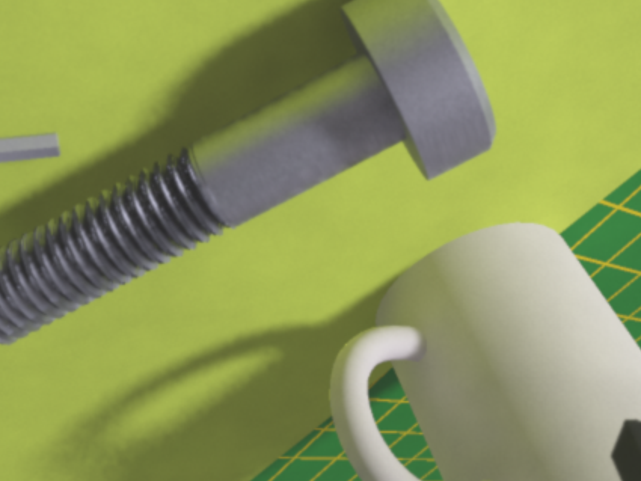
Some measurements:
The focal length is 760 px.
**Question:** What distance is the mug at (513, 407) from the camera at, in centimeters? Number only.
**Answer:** 20.0

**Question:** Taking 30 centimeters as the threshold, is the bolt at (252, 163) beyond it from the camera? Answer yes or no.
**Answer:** no

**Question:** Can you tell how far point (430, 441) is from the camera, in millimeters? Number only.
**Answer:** 225

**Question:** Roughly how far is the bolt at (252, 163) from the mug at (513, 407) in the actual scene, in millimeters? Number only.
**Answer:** 102

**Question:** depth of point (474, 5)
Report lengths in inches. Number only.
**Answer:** 6.5

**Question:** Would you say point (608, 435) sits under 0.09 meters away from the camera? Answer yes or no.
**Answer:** no

